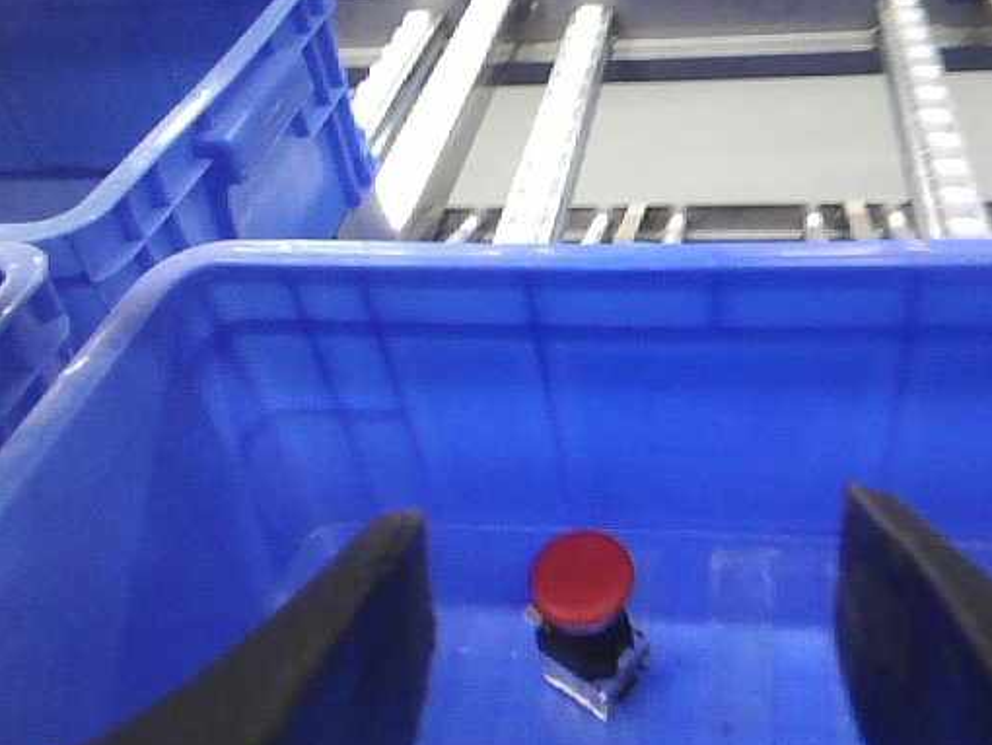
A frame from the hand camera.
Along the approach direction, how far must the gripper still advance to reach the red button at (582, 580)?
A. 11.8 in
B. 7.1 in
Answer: B. 7.1 in
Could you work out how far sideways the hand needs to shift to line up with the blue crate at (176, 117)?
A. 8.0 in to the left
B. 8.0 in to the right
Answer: A. 8.0 in to the left
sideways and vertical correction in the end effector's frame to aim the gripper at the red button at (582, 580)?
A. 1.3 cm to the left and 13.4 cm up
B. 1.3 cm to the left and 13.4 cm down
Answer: B. 1.3 cm to the left and 13.4 cm down
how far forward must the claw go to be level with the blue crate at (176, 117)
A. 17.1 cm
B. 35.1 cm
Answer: B. 35.1 cm
